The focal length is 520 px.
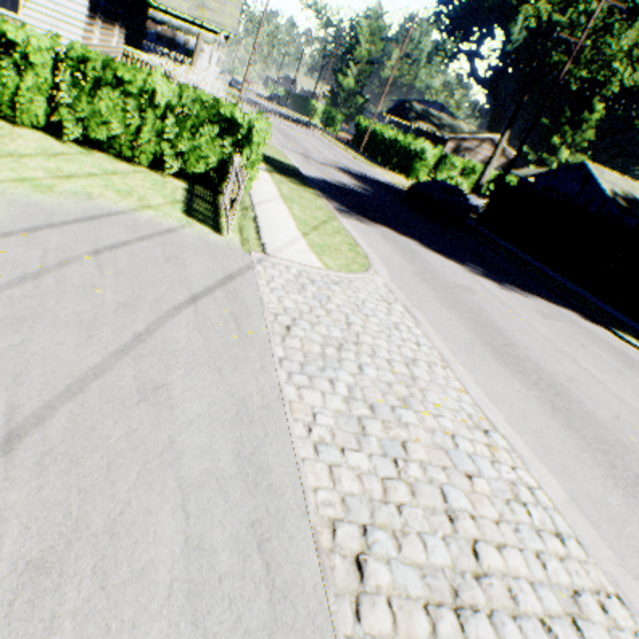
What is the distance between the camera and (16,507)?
10.7 ft

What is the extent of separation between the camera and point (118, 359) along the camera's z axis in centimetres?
534

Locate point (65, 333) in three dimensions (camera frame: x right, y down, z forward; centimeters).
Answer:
(-281, 16, 537)

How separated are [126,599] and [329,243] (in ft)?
36.6

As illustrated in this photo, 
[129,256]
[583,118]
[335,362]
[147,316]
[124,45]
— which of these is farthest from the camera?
[583,118]

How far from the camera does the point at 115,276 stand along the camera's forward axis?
715 centimetres

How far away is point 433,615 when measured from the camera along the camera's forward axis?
3982mm

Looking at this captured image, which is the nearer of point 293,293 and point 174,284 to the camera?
point 174,284

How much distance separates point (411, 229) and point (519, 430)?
578 inches

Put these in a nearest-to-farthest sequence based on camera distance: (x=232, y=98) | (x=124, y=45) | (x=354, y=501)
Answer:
(x=354, y=501)
(x=124, y=45)
(x=232, y=98)

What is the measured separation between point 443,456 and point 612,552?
1.97m

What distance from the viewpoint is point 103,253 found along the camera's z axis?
7693mm

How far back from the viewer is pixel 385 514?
4.84m

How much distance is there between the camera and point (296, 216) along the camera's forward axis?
15.0 m

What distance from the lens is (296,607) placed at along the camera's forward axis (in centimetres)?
355

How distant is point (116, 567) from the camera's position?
3.21 meters

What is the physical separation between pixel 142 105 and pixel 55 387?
1048cm

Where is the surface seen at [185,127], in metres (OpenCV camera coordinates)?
(-3.55, -4.97, 13.47)

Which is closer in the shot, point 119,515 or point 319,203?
point 119,515

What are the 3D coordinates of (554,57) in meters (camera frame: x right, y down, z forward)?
(21.18, -23.94, 52.34)

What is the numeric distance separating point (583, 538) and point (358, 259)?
331 inches

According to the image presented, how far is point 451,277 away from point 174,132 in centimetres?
883

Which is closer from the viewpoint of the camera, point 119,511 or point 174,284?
point 119,511
